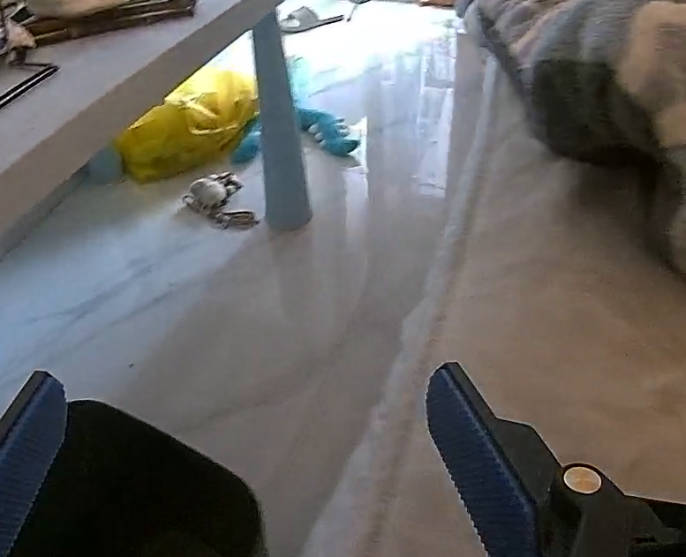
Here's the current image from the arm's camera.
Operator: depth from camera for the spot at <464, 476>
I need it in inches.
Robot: 3.9 in
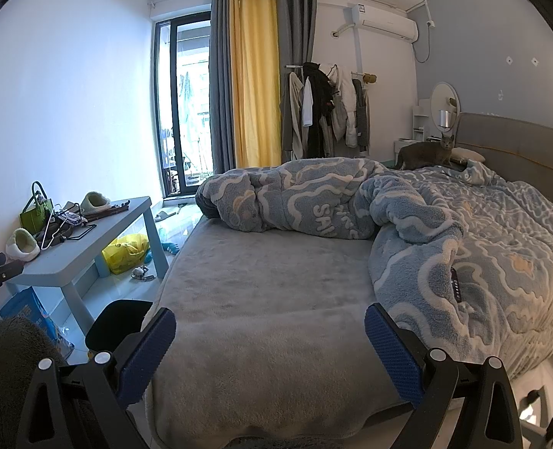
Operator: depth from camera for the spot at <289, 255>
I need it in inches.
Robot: 20.8 in
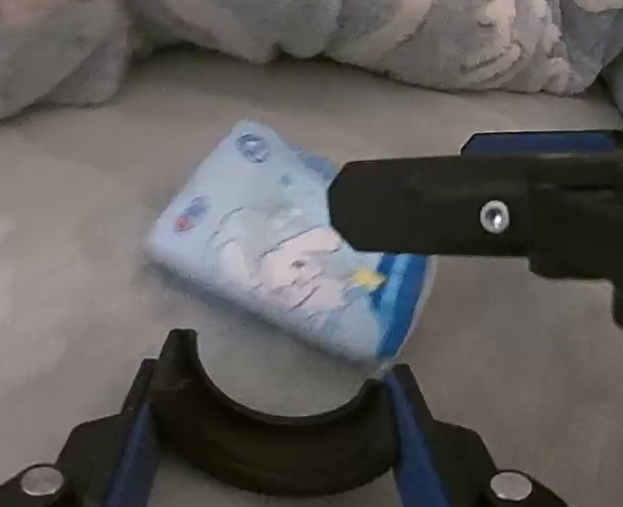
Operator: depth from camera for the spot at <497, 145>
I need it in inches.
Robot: 6.8 in
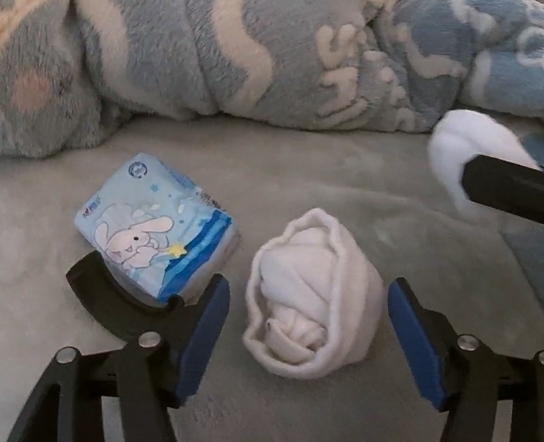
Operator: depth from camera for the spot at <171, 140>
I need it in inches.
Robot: 7.5 in
